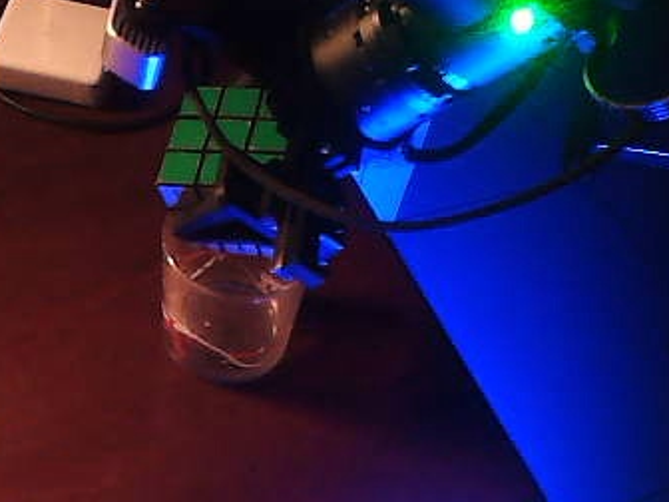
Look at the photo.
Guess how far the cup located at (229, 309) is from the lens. 45.9cm
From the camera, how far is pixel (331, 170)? 36.6cm
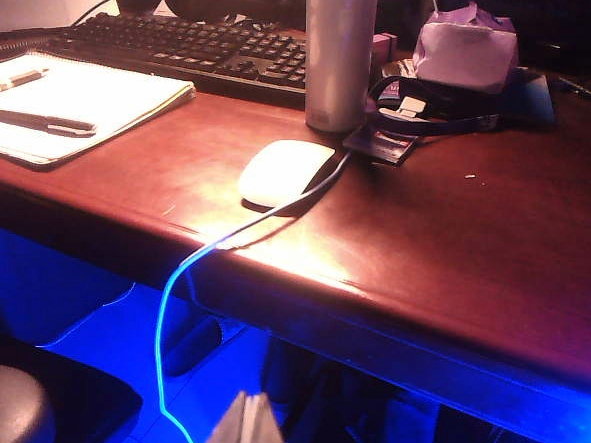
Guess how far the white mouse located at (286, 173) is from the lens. 37.9cm
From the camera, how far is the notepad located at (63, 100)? 52.2cm
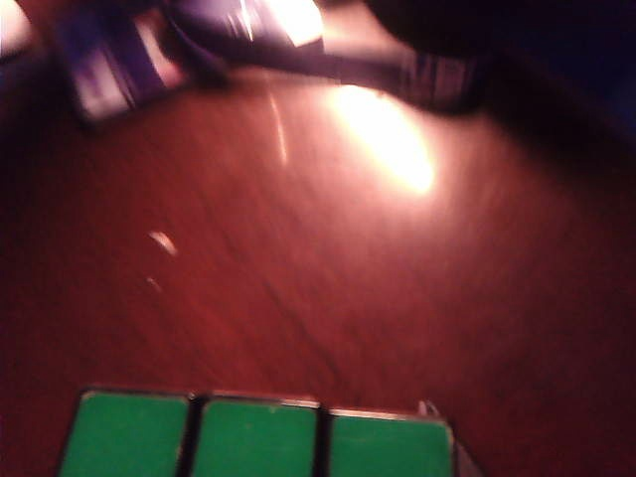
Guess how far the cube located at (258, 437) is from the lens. 6.6cm
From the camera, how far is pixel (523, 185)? 15.3cm
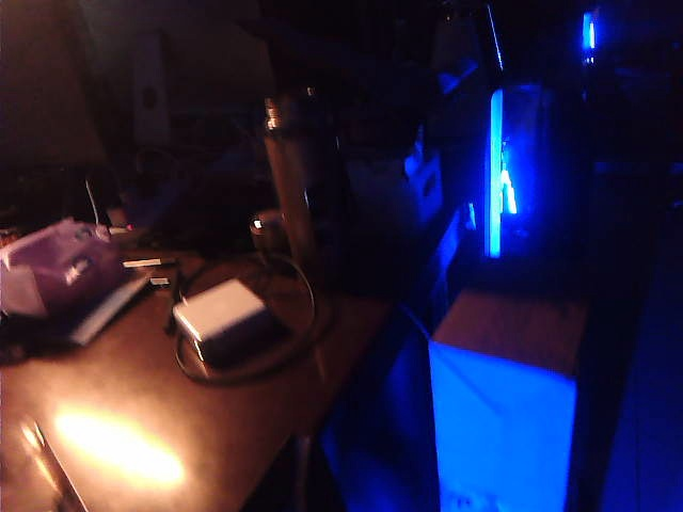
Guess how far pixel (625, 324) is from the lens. 170.2cm
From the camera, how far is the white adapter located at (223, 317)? 50.3cm
